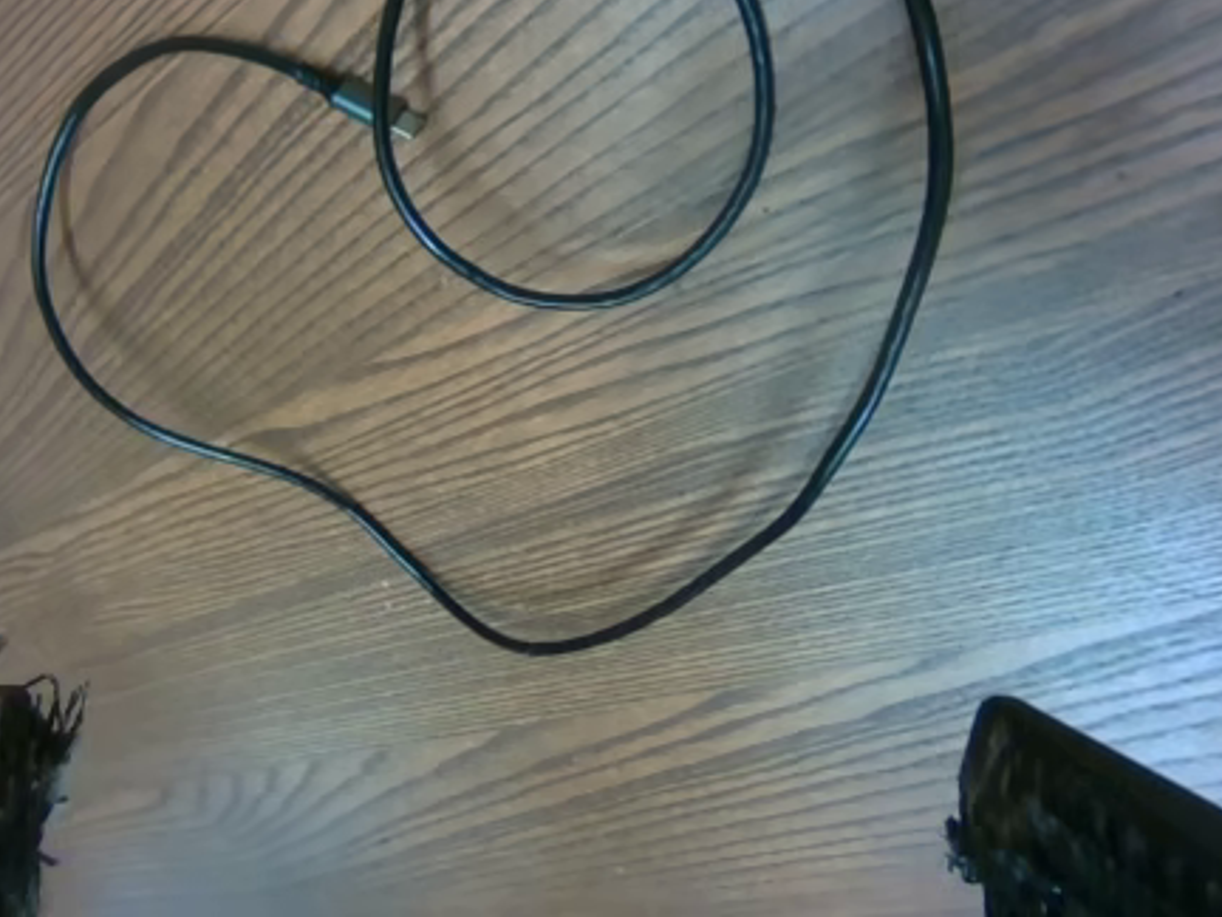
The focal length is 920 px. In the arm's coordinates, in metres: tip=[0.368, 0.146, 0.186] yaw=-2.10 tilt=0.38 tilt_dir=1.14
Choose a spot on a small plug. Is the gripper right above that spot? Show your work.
Small plug: pixel (349, 97)
Where the gripper would land: (784, 239)
Gap right in the picture ≈ -0.137 m
Gap up in the picture ≈ 0.031 m
Picture right, in the arm's axes = (cos(yaw), sin(yaw)) = (cos(-2.10), sin(-2.10)) = (-0.505, -0.863)
Picture up, in the arm's axes = (-sin(yaw), cos(yaw)) = (0.863, -0.505)
Move = gap right × picture right + gap up × picture up = -0.137 × (-0.505, -0.863) + 0.031 × (0.863, -0.505) = (0.096, 0.103) m
Target = tip + move = (0.368, 0.146) + (0.096, 0.103) = (0.464, 0.249) m
Distance to move = √(0.096² + 0.103²) = 0.141 m
Lined up (within 0.02 m)? 0.141 ≥ 0.02, so no
